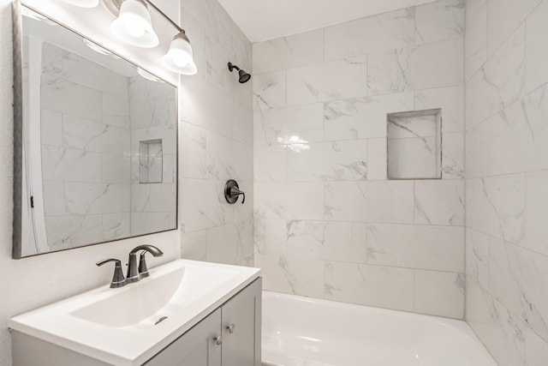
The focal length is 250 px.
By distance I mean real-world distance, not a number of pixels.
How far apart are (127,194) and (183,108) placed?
61cm

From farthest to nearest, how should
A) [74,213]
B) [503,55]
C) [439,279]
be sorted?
[439,279]
[503,55]
[74,213]

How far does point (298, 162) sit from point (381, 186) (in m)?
0.68

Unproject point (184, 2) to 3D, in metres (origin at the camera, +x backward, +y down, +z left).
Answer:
(-1.48, -1.07, 0.53)

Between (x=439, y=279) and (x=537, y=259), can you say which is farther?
(x=439, y=279)

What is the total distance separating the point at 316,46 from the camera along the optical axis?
2.08 metres

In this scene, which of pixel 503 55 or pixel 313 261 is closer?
pixel 503 55

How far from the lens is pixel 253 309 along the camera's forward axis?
1.15 metres

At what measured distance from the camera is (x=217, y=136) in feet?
5.77

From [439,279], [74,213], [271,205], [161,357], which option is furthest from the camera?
[271,205]

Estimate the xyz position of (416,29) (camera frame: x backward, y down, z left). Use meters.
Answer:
(-1.80, -1.11, -1.03)

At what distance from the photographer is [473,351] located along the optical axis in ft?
4.70

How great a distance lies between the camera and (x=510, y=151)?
1.16 metres

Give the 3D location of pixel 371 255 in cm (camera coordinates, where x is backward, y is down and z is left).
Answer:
(-191, 56, -74)

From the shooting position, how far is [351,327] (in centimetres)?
189

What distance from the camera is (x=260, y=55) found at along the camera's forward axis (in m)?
2.26

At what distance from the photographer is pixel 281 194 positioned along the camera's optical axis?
7.16 ft

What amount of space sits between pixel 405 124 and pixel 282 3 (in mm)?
1270

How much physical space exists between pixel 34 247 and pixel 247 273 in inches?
29.8

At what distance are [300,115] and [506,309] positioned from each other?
1.75 metres

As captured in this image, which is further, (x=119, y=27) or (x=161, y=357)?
(x=119, y=27)

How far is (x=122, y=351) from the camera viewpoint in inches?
23.1

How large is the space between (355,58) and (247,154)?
3.79 ft
